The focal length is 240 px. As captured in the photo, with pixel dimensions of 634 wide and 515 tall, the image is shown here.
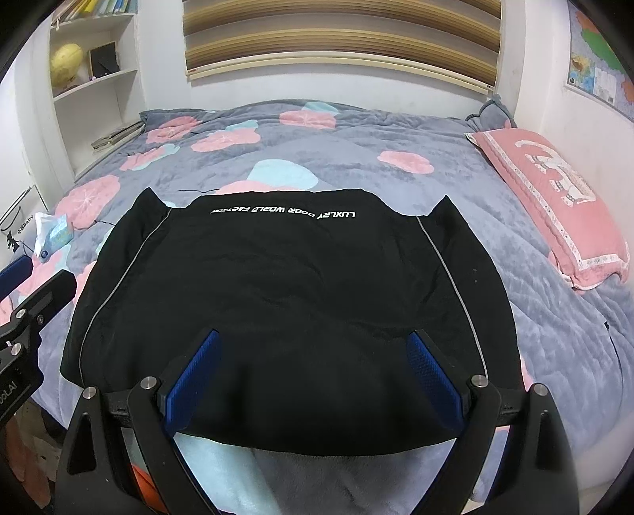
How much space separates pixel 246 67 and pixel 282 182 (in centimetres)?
62.8

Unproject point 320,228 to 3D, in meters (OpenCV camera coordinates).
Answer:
(0.005, -0.039, 0.254)

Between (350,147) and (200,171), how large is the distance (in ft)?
1.269

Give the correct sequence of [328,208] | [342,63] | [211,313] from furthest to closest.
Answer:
[342,63], [328,208], [211,313]

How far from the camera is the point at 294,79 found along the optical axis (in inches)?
27.70

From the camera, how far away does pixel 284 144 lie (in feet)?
1.969

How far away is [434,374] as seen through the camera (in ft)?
0.265

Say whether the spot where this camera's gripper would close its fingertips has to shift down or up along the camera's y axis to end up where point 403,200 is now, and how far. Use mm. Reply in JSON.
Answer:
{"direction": "up", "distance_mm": 164}

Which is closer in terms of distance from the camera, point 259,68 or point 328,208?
point 328,208

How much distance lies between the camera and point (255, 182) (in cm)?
46.6

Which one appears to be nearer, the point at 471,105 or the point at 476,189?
the point at 476,189

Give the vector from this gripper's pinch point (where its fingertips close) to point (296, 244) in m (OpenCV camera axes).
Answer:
(-0.020, -0.057, 0.111)

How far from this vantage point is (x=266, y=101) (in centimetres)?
77.6

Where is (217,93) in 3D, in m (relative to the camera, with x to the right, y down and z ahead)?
(-0.388, -0.683, 0.737)

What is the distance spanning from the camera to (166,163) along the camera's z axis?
55.4 cm

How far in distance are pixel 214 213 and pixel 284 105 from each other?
730mm

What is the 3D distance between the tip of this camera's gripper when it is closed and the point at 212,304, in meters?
0.115

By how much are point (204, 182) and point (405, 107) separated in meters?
0.771

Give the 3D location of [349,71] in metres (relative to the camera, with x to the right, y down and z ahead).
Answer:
(0.122, -0.693, 0.667)

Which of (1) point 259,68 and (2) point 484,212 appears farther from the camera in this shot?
(1) point 259,68

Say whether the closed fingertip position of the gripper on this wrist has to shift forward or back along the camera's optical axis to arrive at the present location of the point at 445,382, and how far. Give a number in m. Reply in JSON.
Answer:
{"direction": "back", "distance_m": 0.057}

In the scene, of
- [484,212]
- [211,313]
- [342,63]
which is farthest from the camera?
[342,63]

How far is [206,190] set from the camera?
0.448 meters

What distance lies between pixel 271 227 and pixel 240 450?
0.220 metres

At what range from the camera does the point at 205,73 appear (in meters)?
0.661

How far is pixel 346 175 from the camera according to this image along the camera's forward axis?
500 millimetres

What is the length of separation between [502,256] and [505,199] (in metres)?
0.246
